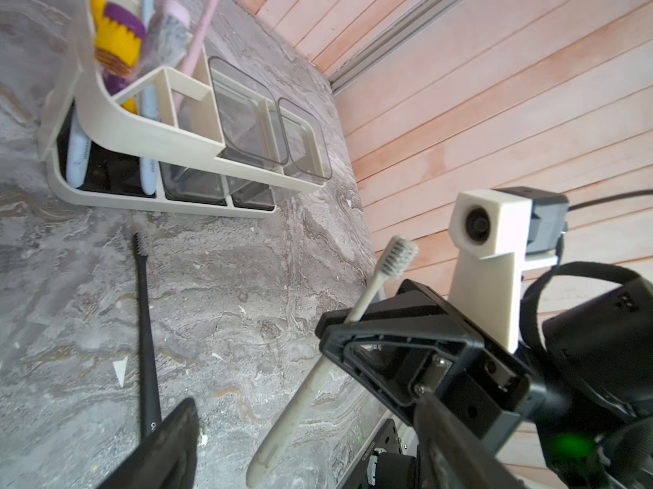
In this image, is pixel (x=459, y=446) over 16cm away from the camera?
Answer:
No
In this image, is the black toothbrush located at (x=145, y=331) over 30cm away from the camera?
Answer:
No
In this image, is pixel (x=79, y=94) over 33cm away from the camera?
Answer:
No
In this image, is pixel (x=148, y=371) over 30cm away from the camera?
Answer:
No
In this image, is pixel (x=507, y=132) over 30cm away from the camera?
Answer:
Yes
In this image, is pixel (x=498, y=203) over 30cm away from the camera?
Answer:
No
